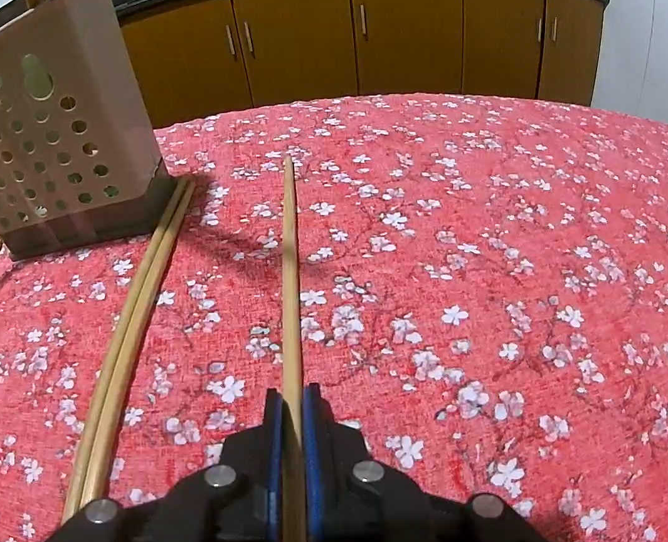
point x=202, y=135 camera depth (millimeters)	285
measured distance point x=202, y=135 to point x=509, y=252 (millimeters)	241
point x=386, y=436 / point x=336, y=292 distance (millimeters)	65
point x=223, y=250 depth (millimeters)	185
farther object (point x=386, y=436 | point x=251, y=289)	point x=251, y=289
